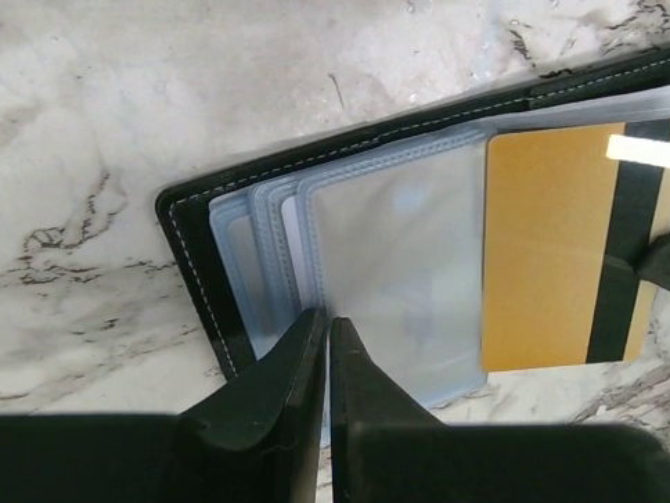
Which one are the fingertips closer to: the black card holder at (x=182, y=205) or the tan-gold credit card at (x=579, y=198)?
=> The black card holder.
